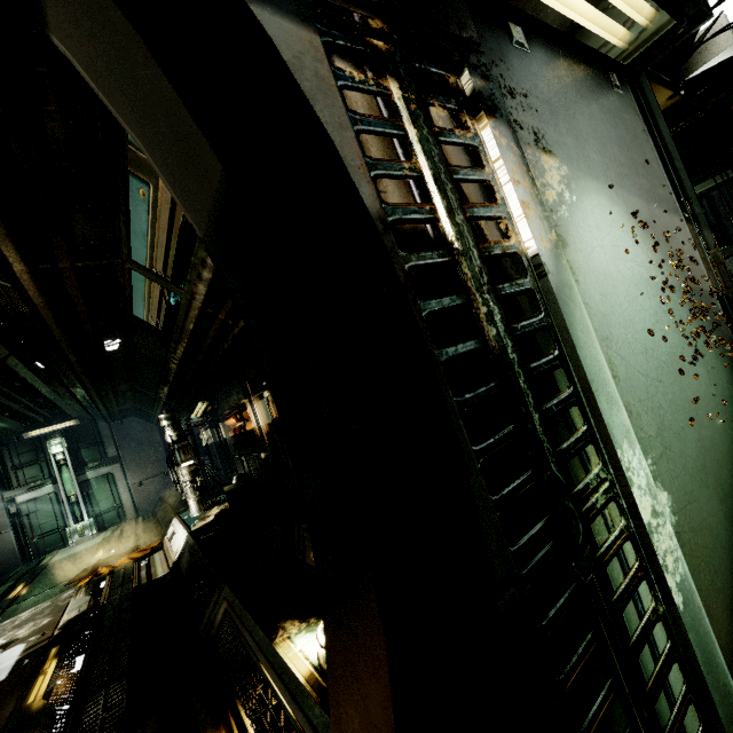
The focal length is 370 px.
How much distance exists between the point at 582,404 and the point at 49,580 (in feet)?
42.1

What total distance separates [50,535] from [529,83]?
18.8 metres

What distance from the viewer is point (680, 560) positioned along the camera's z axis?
1187 millimetres

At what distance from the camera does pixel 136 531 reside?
11.4m

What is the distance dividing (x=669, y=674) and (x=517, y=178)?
5.15 feet

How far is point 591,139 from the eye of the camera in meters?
1.72

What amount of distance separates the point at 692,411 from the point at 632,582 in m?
0.92

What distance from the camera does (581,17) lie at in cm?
166

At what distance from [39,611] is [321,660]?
8.02 m

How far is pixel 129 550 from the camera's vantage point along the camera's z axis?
895 centimetres

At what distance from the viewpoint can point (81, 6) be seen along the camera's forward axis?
2.28 ft

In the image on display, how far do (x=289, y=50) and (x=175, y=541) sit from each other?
28.6 feet

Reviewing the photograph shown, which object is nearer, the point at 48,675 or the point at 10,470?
the point at 48,675

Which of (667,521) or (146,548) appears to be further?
(146,548)

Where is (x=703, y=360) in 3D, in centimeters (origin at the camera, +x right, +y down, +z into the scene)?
(166, -3, 181)

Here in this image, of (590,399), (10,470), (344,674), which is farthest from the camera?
(10,470)

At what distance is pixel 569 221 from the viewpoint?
140 cm

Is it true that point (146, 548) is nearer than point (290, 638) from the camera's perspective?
No

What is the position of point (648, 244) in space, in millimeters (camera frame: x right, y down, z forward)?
(1374, -594, 1784)

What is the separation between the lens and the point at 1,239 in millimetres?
3066

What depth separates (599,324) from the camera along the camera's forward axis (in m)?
1.33

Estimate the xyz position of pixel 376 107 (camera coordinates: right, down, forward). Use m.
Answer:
(0.03, -0.69, 0.98)

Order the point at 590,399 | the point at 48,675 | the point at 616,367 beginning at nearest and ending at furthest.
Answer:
the point at 590,399, the point at 616,367, the point at 48,675
